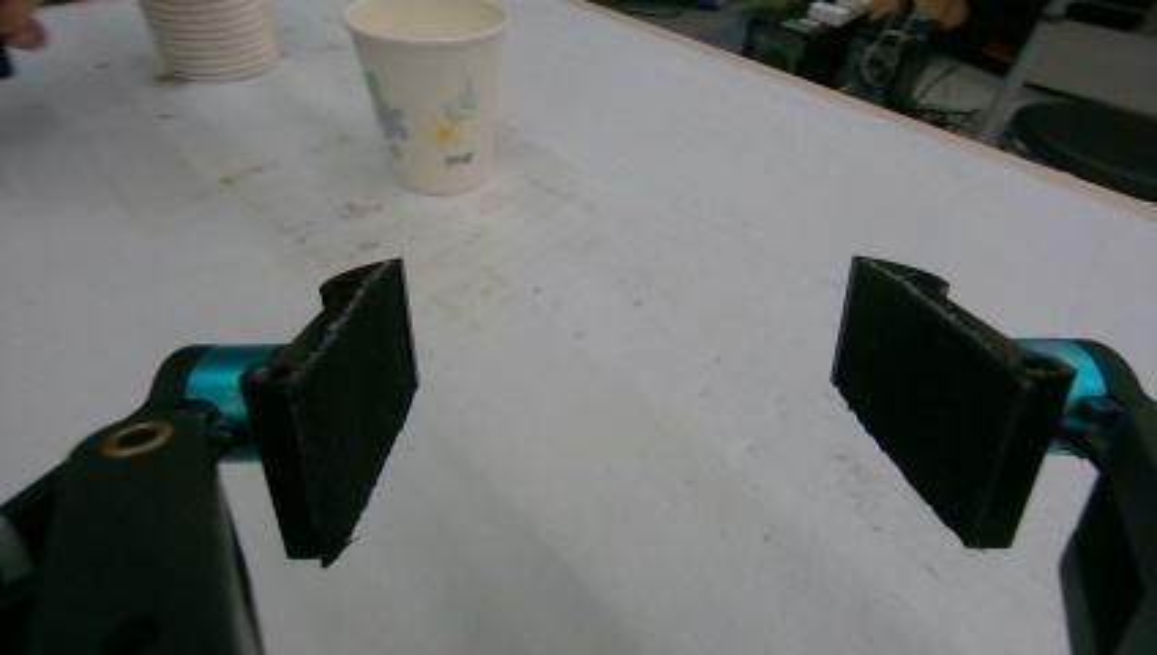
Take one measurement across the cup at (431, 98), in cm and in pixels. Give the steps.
True span: about 5.8 cm
Edges: (372, 98), (498, 98)
Span in pixels = 498 - 372 = 126 px
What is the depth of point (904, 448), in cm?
9.5
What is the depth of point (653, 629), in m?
0.163
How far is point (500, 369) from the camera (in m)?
0.226
